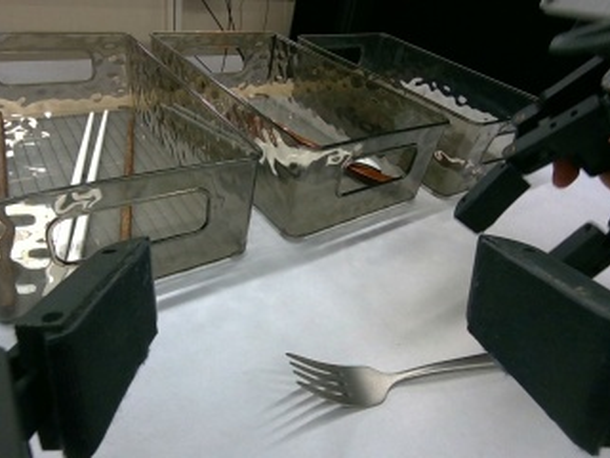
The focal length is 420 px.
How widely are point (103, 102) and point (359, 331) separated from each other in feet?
1.126

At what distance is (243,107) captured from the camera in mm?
298

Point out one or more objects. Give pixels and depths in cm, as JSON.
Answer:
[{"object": "fork", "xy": [372, 378], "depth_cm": 22.4}]

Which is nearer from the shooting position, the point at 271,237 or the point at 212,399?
the point at 212,399

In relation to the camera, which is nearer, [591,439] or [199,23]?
[591,439]

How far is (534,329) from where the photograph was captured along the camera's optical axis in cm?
8.4

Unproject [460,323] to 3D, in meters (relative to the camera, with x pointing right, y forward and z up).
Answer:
(0.099, 0.270, -0.060)

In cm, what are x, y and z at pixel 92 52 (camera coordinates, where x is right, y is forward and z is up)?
(-20.2, 38.0, 16.8)

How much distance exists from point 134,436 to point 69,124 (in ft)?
1.027

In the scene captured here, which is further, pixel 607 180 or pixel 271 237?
pixel 271 237

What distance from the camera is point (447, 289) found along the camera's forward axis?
0.970 ft

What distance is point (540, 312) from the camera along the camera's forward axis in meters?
0.083

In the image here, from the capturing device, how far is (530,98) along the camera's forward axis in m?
0.449

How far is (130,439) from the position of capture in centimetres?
17.4

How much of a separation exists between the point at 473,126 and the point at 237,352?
27.3 cm

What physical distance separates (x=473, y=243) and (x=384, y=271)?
10.0 cm

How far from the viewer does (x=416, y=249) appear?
1.074 feet

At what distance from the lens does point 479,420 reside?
21.8 cm
